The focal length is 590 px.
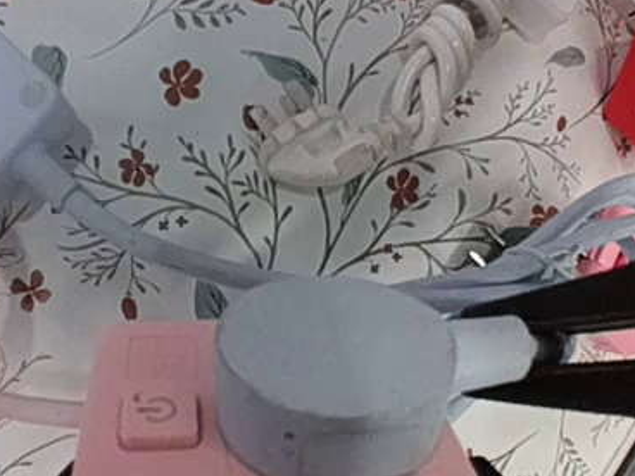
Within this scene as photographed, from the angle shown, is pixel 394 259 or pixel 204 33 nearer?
pixel 204 33

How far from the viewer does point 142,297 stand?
201 mm

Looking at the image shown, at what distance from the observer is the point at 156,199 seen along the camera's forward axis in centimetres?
20.3

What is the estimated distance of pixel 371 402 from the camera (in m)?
0.074

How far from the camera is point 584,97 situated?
0.265 metres

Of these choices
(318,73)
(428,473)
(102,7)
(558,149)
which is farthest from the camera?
(558,149)

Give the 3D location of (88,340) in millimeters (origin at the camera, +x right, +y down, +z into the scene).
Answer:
(-80, 37, 195)

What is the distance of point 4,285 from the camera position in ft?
0.610

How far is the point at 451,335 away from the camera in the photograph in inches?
3.40

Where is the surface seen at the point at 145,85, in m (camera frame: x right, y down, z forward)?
(-0.062, -0.055, 0.202)

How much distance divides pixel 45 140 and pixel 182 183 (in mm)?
61

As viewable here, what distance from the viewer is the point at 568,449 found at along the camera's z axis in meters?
0.260

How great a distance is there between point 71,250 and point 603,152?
0.802 feet

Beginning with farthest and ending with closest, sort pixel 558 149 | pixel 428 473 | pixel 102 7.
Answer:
pixel 558 149
pixel 102 7
pixel 428 473

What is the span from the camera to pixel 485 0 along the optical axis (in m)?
0.215

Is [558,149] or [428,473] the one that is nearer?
[428,473]

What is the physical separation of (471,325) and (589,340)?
0.668ft

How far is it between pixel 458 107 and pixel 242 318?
18.4 cm

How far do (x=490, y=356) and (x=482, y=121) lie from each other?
0.573 feet

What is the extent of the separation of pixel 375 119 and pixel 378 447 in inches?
6.78

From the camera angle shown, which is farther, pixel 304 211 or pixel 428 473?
pixel 304 211

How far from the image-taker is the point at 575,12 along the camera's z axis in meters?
0.266

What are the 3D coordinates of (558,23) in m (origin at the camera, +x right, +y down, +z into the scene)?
(0.107, -0.091, 0.231)
